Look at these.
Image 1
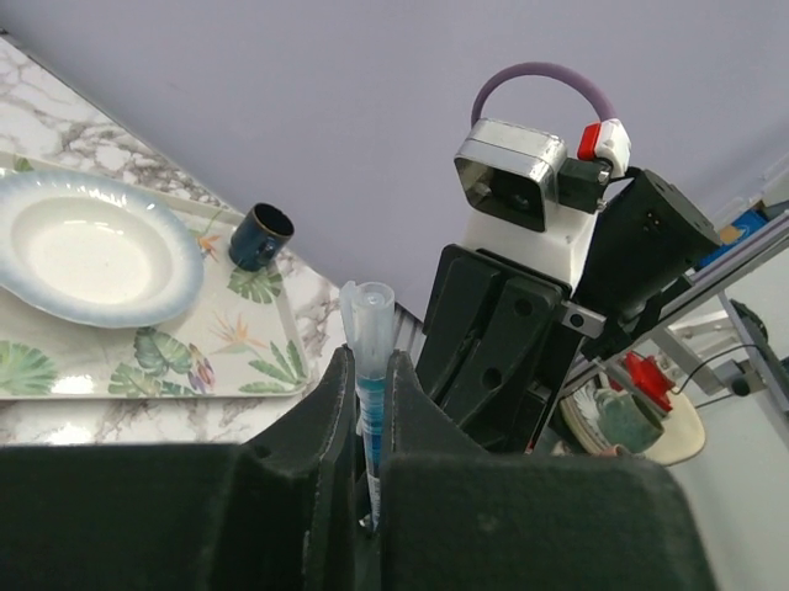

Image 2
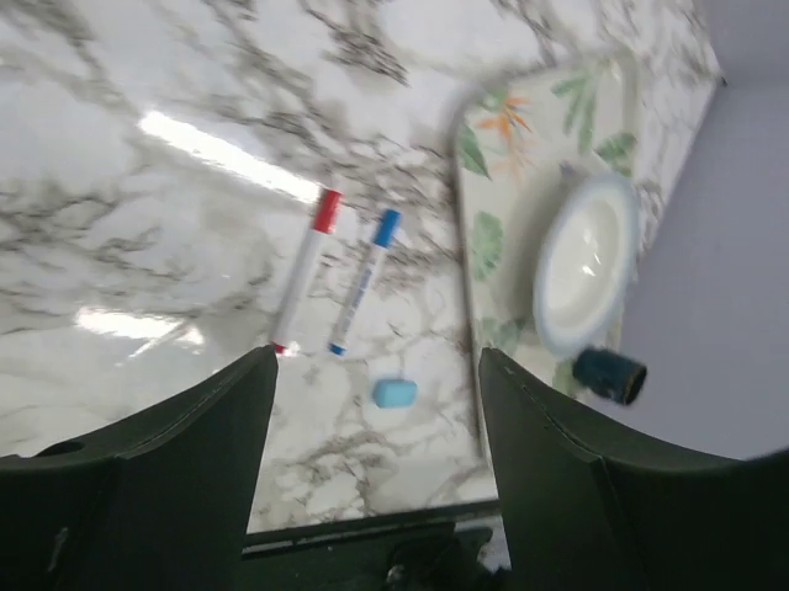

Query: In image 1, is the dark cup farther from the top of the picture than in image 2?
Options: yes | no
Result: no
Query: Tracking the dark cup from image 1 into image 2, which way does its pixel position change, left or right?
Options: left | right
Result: right
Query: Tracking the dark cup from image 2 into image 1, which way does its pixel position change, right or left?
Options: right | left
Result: left
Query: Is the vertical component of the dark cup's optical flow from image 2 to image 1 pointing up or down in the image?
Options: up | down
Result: up
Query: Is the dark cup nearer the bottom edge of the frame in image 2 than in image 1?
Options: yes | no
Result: yes
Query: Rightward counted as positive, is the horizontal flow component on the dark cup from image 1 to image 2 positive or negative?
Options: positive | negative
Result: positive
